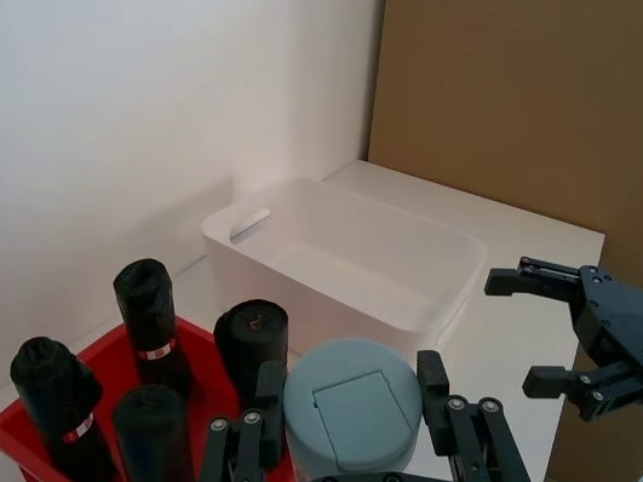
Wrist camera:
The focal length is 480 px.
**Question:** Locate the brown board and estimate the distance from the camera (centimetres).
**Answer:** (523, 80), 76.8 cm

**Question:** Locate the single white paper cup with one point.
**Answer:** Not in this picture

